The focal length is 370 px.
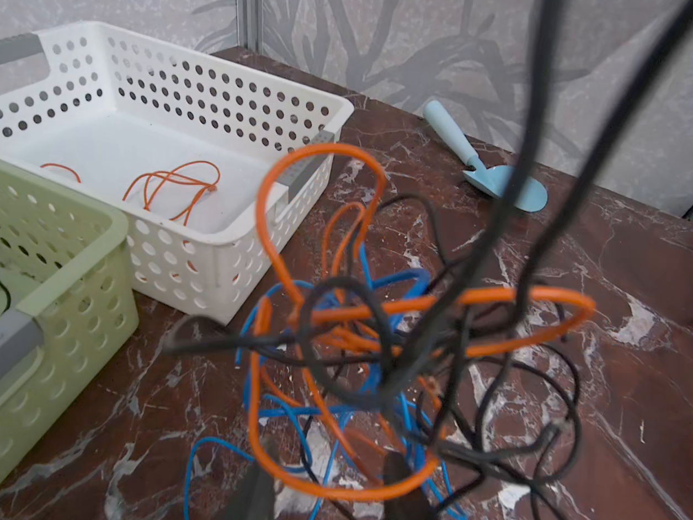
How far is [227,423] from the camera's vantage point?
0.207 m

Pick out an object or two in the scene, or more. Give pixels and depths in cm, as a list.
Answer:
- white basket (203, 104): 38.3 cm
- light blue trowel (490, 171): 44.3 cm

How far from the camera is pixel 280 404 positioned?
218 mm

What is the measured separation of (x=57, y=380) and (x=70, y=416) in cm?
2.8

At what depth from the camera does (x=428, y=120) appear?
0.501 metres

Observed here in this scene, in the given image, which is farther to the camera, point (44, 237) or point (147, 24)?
point (147, 24)

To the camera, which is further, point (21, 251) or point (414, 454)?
point (21, 251)

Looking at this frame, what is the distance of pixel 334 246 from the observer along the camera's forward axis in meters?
0.322

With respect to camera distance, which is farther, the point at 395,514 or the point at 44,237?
the point at 44,237

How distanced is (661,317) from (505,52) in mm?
372

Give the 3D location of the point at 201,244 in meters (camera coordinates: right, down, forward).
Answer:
(-0.076, -0.008, 0.191)

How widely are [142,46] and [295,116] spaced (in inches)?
6.67

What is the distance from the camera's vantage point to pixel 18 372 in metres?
0.153

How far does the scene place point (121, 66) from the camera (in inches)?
15.12

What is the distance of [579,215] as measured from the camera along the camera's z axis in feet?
1.395

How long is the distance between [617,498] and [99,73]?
1.805 ft

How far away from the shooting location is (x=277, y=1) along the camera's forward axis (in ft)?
2.094

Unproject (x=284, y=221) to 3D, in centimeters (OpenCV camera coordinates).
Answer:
(-4.7, -2.7, 27.8)
